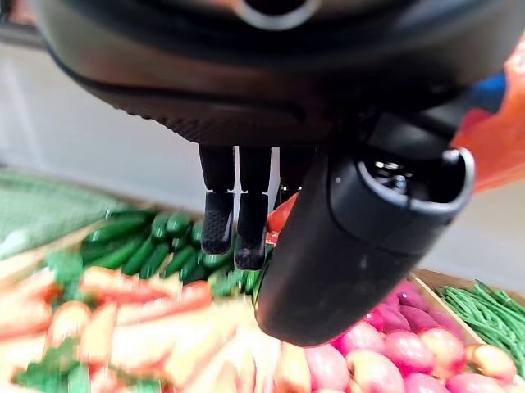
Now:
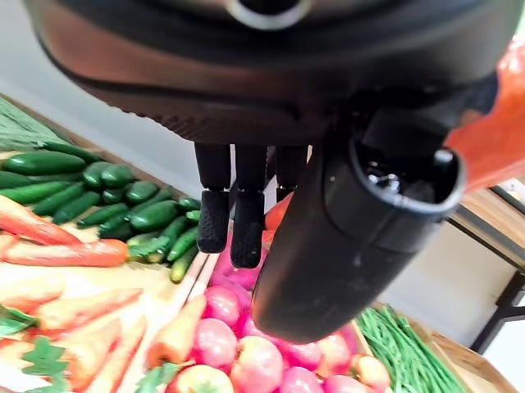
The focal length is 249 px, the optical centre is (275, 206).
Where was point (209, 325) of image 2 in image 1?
[316, 350]
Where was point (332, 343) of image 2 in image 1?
[439, 340]
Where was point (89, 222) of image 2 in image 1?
[168, 271]
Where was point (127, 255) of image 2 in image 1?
[212, 294]
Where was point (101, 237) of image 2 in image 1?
[183, 282]
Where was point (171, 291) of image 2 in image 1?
hidden
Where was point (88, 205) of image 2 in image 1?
[163, 256]
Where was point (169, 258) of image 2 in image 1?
[248, 287]
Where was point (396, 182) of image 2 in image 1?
on the gripper
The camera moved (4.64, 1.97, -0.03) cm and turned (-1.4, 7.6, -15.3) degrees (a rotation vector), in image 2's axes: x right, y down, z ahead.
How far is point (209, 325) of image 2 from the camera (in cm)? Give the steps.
Match in image 1: (316, 350)
Lens distortion: small
Without the rotation = (316, 350) rotated by (1.4, -7.6, 15.3) degrees = (245, 343)
Shift in x = 245 - 209 = 36 px
Pixels from centre = 245 - 275 = -30 px
Depth = (focal length · move right - pixels from centre · move ahead) / shift = (249 · 4.64 - (-30) · (-0.03)) / 36 = (1155.36 - 0.9) / 36 = 1154.46 / 36 = 32.1 cm
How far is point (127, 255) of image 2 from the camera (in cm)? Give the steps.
Match in image 1: (212, 294)
Lens distortion: small
Without the rotation = (212, 294) rotated by (1.4, -7.6, 15.3) degrees = (155, 266)
Shift in x = 155 - 127 = 28 px
Pixels from centre = 155 - 275 = -120 px
Depth = (focal length · move right - pixels from centre · move ahead) / shift = (249 · 4.64 - (-120) · (-0.03)) / 28 = (1155.36 - 3.6) / 28 = 1151.76 / 28 = 41.1 cm
